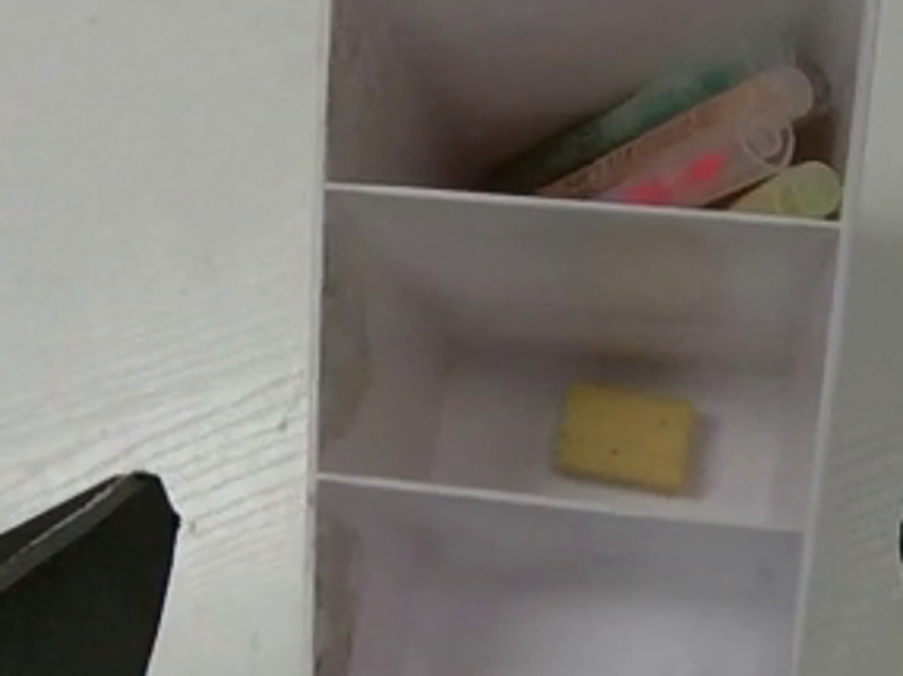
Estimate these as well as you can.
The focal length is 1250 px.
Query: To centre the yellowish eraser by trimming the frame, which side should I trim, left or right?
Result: left
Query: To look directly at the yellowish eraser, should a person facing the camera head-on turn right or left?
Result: left
